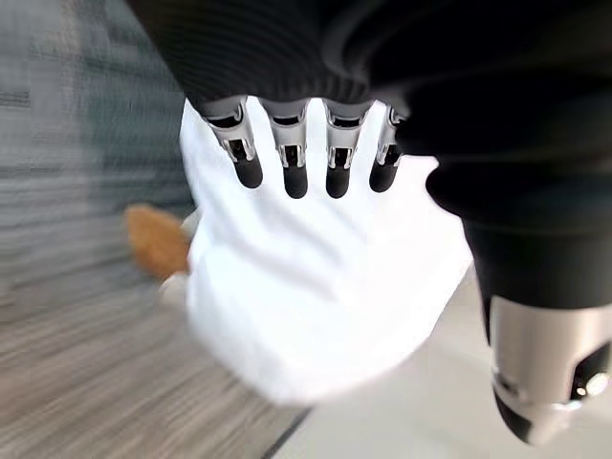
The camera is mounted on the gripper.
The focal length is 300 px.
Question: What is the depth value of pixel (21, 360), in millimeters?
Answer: approximately 563 millimeters

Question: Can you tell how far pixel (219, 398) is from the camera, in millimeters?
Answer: approximately 1041 millimeters

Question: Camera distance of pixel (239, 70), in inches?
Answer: approximately 3 inches

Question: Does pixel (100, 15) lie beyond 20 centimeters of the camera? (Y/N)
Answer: Y

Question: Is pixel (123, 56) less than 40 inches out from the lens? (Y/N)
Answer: Y

